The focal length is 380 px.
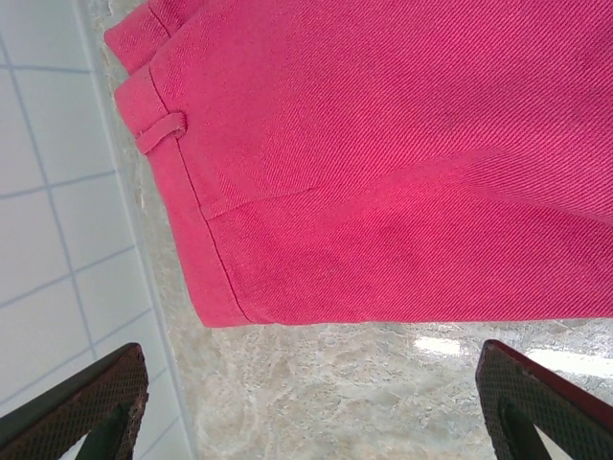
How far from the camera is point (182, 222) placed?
0.788ft

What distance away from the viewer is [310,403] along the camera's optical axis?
272 mm

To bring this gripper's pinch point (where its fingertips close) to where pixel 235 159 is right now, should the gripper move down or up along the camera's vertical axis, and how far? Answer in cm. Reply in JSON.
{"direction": "up", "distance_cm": 7.2}

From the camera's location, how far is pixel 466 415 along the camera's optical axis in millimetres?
223

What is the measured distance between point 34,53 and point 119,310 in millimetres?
217

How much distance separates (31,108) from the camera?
10.68 inches

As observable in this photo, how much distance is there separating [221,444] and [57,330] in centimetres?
16.7

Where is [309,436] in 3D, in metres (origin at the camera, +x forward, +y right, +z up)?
(0.282, 0.003, -0.153)

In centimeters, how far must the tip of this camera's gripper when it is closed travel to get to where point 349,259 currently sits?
10.7

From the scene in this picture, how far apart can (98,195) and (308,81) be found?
0.781 feet

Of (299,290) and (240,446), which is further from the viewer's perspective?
(240,446)

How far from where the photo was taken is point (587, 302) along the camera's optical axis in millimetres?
159

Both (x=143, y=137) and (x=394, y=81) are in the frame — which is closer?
(x=394, y=81)

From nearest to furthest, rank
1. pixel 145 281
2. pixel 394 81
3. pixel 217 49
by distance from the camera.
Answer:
pixel 394 81 → pixel 217 49 → pixel 145 281

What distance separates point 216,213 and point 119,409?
14.7 centimetres

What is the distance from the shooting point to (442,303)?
0.185 metres

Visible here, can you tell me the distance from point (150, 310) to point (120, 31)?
10.10 inches

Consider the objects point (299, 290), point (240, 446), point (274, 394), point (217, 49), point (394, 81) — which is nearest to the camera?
point (394, 81)

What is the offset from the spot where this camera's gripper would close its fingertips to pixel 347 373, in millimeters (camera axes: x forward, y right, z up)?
(154, 26, -60)

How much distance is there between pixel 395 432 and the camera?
0.815ft

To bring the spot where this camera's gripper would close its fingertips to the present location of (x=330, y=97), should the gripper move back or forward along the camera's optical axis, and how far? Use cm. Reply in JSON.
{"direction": "forward", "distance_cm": 6.8}

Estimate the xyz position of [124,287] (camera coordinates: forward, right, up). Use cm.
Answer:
(34.6, -16.8, -5.0)

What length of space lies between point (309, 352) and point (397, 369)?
6.0cm

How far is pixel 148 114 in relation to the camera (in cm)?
22.5

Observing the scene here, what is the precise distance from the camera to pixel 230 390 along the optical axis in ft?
0.990

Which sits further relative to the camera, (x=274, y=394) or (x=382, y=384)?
(x=274, y=394)

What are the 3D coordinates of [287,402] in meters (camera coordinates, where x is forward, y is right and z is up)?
(0.280, -0.013, -0.126)
